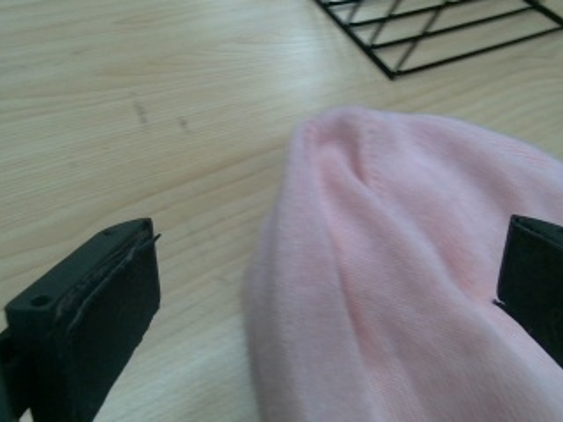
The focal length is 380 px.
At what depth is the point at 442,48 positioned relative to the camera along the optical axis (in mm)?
296

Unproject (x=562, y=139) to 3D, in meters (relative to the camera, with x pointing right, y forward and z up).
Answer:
(0.184, 0.245, 0.047)

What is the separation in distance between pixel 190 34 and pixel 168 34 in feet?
0.054

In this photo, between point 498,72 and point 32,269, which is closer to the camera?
point 32,269

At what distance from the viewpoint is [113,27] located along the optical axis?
0.279m

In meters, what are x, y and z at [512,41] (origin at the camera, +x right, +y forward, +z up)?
(0.190, 0.307, 0.140)

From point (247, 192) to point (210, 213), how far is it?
0.075 ft

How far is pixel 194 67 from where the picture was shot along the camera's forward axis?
0.850 ft

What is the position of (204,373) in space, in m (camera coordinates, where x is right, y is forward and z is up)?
(-0.030, 0.151, -0.064)

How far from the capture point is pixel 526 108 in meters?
0.261

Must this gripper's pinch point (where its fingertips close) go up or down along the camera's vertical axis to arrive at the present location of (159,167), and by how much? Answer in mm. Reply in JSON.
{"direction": "up", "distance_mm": 31}

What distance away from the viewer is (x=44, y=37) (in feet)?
0.872

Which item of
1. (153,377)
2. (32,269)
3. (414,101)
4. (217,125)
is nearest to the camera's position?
(153,377)

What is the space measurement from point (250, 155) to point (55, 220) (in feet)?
0.340

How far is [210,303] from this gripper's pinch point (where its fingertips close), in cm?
7.7

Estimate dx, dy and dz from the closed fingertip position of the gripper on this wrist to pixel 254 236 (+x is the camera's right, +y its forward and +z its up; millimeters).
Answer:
(-25, 75, -5)

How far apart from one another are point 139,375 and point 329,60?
23.2 centimetres

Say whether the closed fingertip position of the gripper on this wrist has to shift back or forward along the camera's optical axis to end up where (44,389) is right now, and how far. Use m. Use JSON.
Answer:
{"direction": "back", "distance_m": 0.053}

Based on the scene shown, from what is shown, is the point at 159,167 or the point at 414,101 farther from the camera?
the point at 414,101

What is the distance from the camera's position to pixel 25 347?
5.8cm

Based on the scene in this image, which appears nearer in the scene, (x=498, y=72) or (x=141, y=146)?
(x=141, y=146)

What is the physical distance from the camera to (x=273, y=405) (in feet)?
0.469

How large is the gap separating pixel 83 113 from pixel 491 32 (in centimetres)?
32.0

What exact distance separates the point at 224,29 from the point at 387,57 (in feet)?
0.409

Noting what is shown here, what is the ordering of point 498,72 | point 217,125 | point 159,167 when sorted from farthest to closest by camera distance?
point 498,72 > point 217,125 > point 159,167

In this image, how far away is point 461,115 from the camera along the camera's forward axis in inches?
9.92

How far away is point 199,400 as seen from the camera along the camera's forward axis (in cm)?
14.6
